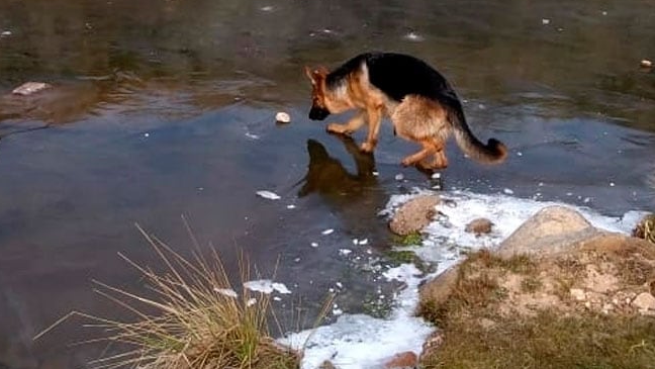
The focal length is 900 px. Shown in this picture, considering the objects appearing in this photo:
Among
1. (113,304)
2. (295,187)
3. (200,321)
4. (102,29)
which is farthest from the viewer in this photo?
(102,29)

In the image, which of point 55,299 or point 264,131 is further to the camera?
point 264,131

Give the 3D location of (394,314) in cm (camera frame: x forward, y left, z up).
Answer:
(490, -36, -71)

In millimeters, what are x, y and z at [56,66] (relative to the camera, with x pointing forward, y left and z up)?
(8882, 2687, 1171)

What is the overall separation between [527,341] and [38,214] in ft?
11.0

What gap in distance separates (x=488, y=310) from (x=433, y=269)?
0.88 m

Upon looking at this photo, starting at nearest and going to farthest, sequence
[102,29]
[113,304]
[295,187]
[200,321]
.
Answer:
[200,321], [113,304], [295,187], [102,29]

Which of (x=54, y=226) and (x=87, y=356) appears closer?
(x=87, y=356)

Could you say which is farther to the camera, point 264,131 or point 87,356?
point 264,131

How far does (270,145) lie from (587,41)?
16.8 feet

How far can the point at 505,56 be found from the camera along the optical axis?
397 inches

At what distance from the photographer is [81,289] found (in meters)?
5.07

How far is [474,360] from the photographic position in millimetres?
4033

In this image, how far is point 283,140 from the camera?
24.8 ft

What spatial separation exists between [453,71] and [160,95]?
10.2 feet

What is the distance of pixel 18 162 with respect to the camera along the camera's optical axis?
21.9 feet

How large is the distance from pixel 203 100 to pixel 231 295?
168 inches

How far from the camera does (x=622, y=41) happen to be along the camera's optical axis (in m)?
10.8

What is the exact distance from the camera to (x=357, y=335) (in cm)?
464

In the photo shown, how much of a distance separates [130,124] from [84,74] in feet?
4.91

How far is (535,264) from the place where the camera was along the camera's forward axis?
15.9ft

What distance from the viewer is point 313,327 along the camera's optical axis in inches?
183

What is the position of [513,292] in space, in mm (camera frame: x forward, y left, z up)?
(4705, -970, -562)
